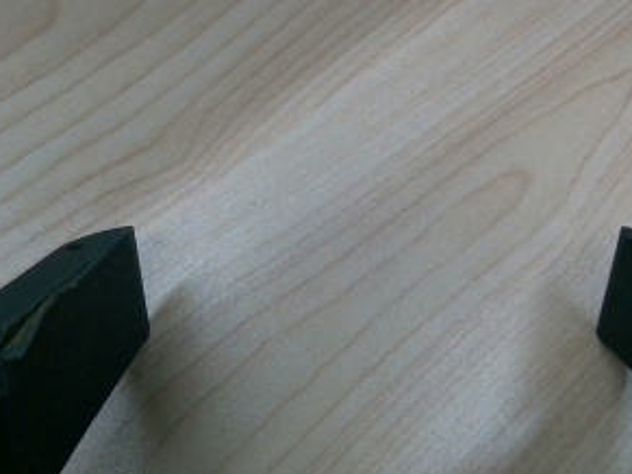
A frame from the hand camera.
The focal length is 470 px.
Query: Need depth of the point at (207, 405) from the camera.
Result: 0.062 m
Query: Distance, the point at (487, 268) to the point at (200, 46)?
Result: 0.065 m
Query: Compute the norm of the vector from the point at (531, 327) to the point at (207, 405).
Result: 0.046 m
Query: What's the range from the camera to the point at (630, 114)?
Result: 0.080 m
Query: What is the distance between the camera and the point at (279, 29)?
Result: 0.091 m
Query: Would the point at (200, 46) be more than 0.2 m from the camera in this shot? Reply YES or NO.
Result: NO
